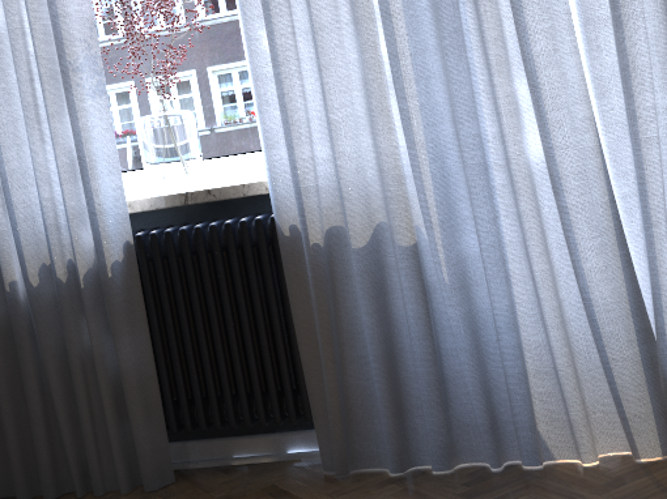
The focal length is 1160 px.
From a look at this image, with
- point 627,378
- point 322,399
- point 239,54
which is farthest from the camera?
point 239,54

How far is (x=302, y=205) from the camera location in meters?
3.13

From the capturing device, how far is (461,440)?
125 inches

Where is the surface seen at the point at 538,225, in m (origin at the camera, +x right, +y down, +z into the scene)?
(0.52, -0.06, 2.94)

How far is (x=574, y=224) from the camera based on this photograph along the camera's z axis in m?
2.91

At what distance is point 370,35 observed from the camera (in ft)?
9.84

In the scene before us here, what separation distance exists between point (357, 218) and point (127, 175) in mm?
952

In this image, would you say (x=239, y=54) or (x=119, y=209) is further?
(x=239, y=54)

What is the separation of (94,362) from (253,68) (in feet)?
3.17

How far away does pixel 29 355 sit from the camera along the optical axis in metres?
3.45

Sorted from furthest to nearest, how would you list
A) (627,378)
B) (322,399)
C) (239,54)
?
1. (239,54)
2. (322,399)
3. (627,378)

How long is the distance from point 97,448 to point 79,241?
0.62m

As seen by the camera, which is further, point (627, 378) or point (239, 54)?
point (239, 54)

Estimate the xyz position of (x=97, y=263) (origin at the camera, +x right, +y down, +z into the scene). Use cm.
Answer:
(-68, 4, 339)

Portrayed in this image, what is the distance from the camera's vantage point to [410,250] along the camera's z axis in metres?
3.07

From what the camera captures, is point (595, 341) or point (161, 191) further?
point (161, 191)

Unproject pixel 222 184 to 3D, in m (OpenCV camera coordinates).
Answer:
(-0.33, -0.19, 3.44)

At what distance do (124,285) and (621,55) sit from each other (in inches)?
60.1

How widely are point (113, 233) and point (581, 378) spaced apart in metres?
1.36

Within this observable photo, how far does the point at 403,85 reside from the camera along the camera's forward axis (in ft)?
9.82

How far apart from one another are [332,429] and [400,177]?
0.73 meters

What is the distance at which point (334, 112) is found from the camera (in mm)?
3069

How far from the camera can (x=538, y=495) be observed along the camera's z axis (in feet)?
9.39
